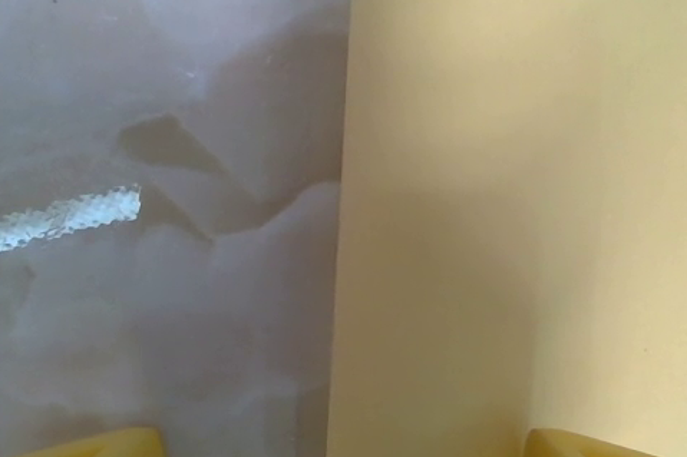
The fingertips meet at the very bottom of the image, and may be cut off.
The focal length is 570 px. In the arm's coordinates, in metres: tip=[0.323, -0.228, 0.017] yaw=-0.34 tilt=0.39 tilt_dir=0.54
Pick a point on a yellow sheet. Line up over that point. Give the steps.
Yellow sheet: at (568, 63)
Spot straight below the gripper: (338, 446)
Offset right in the image ≈ 0.037 m
Offset up in the image ≈ 0.064 m
Image right, in the arm's axes = (cos(yaw), sin(yaw)) = (cos(-0.34), sin(-0.34)) = (0.943, -0.333)
Image up, in the arm's axes = (-sin(yaw), cos(yaw)) = (0.333, 0.943)
Move = offset right · image right + offset up · image up = 0.037 · (0.943, -0.333) + 0.064 · (0.333, 0.943) = (0.056, 0.048) m
Goal = tip + move = (0.323, -0.228) + (0.056, 0.048) = (0.379, -0.180) m
Distance to move = √(0.056² + 0.048²) = 0.074 m
Lined up to begin with (within 0.02 m)? 0.074 ≥ 0.02, so no
